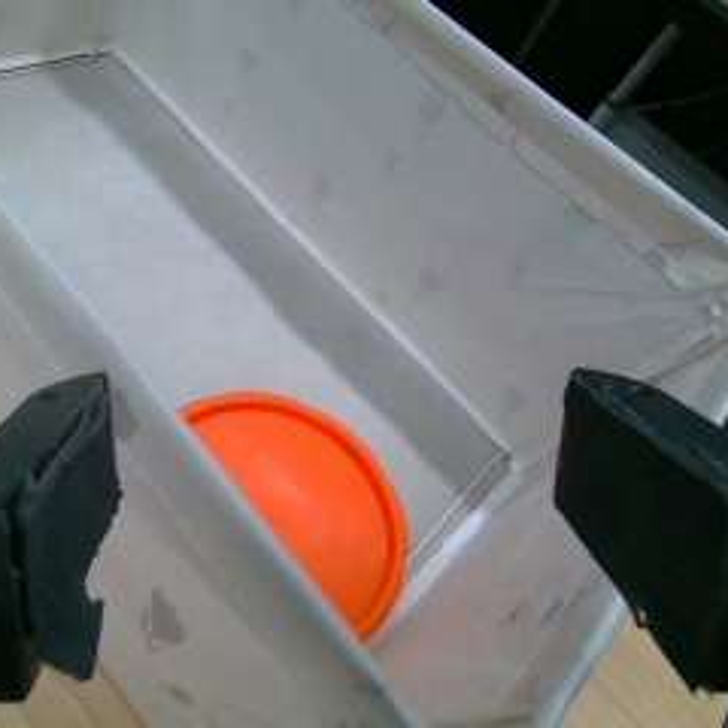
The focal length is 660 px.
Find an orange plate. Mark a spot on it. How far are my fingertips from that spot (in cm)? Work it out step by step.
Where the fingertips would meet: pixel (336, 402), depth ≈ 11.2 cm
Orange plate: pixel (304, 471), depth ≈ 37.2 cm
Forward = object depth - fingertip depth = 37.2 - 11.2 = 26.0 cm
Right of the fingertips ≈ 0.3 cm
Down from the fingertips ≈ 5.5 cm
Distance = √(forward² + right² + down²) = √(26.0² + 0.3² + 5.5²) = 26.6 cm
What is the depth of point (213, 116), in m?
0.497
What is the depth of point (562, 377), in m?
0.388
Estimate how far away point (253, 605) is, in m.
0.153
